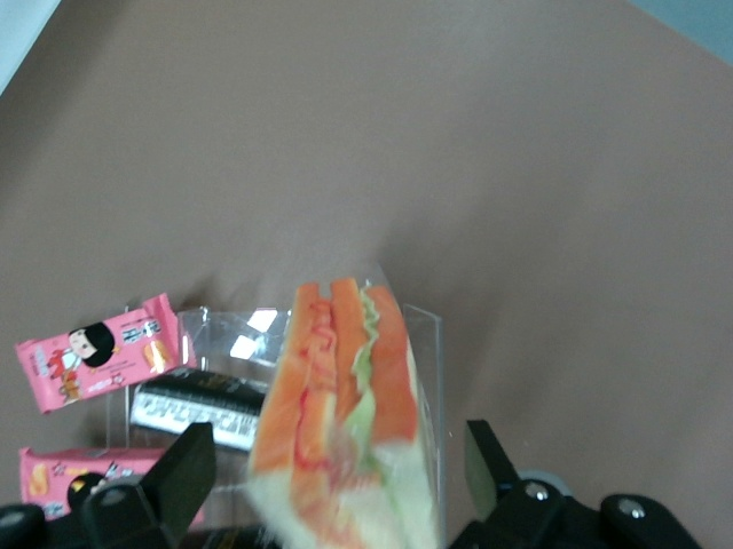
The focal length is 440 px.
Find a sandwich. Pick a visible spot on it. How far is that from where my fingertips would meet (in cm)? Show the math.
Where the fingertips would meet: pixel (343, 426), depth ≈ 15.5 cm
Sandwich: pixel (339, 477), depth ≈ 12.2 cm
Forward = object depth - fingertip depth = 12.2 - 15.5 = -3.3 cm
Right of the fingertips ≈ 0.1 cm
Down from the fingertips ≈ 0.3 cm
Distance = √(forward² + right² + down²) = √((-3.3)² + 0.1² + 0.3²) = 3.3 cm
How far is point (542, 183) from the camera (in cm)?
37.6
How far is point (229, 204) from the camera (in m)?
0.374
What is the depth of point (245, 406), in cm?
23.4
